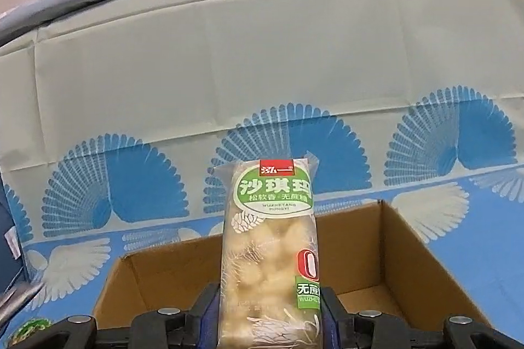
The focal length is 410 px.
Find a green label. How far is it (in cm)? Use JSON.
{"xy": [269, 195], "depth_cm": 16.5}
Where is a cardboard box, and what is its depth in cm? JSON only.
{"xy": [376, 262], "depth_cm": 43.5}
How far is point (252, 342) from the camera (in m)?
0.13
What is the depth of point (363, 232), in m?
0.42
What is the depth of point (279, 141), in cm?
67.1
